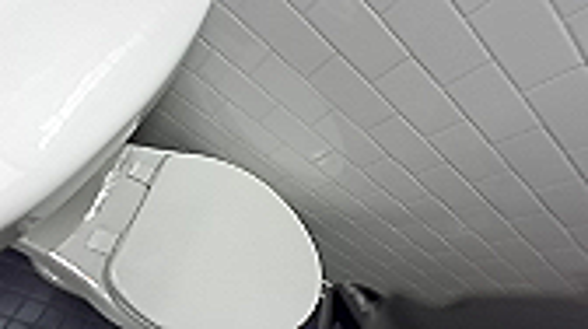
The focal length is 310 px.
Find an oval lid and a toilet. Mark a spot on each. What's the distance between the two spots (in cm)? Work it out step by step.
Oval lid: at (215, 264), depth ≈ 60.0 cm
Toilet: at (152, 229), depth ≈ 55.3 cm
Offset across the image ≈ 12.5 cm
Depth offset = 60.0 - 55.3 = 4.7 cm
Distance = √(offset across the image² + depth offset²) = √(12.5² + 4.7²) = 13.4 cm
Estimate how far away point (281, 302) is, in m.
0.658
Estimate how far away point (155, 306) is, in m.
0.510
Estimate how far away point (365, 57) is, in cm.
49.5
